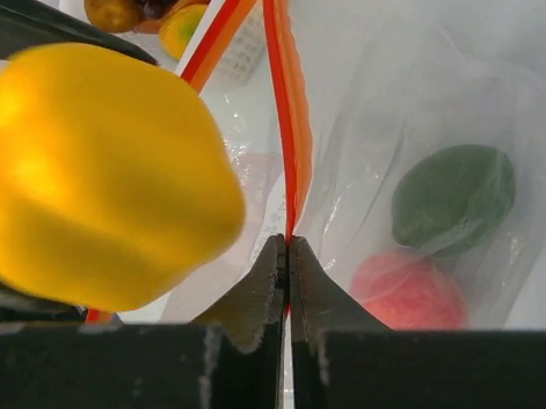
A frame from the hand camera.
point [152, 37] z-depth (centimetres): 50.5
d(point [395, 269], point [152, 37]) (centimetres): 36.8
nearest to cam (point [517, 39]|point [392, 163]): point [517, 39]
depth at point [395, 269] (centimetres): 33.1
